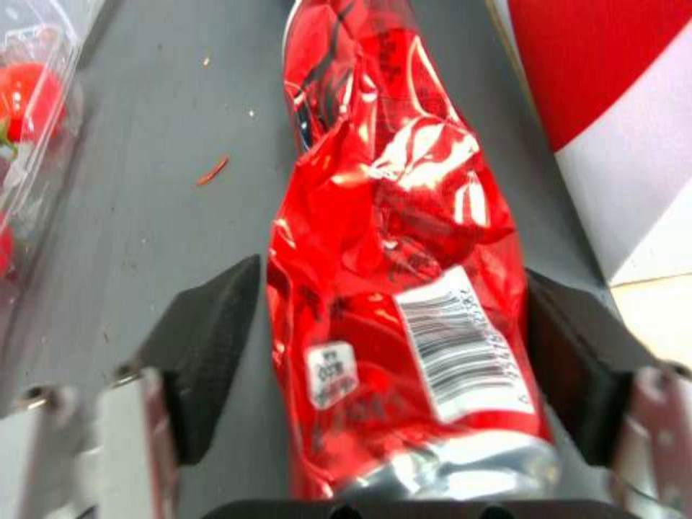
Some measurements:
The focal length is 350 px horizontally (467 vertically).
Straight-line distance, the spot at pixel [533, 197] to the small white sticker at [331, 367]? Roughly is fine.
11 centimetres.
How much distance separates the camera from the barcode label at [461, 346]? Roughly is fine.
8 centimetres.
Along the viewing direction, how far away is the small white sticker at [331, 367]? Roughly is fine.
8 centimetres.
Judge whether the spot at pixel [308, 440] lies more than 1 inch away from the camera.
Yes.
